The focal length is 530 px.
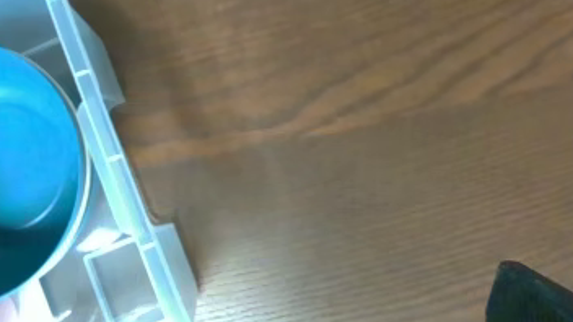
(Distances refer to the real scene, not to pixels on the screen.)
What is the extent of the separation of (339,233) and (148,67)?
197mm

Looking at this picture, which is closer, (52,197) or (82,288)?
(52,197)

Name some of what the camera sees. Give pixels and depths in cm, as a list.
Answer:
- container (74, 44): 28.0 cm

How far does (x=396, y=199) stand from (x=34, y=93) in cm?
27.9

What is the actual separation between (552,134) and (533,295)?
1.214 ft

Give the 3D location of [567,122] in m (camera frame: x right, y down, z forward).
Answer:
(0.208, -0.030, 0.417)

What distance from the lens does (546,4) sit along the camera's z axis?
0.415 meters

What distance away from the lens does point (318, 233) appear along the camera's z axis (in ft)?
1.365

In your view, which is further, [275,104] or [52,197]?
[275,104]

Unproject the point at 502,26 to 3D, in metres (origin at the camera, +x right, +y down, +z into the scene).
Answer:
(0.164, -0.104, 0.415)

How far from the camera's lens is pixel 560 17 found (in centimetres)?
41.5

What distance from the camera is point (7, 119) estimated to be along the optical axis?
14.65 inches

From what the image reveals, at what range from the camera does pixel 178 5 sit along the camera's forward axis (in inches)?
16.15

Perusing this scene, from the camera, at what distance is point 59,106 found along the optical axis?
357mm

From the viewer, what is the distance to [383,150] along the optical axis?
415 millimetres

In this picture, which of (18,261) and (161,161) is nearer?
(18,261)

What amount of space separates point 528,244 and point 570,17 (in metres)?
0.175

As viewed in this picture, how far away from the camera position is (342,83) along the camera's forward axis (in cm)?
41.4
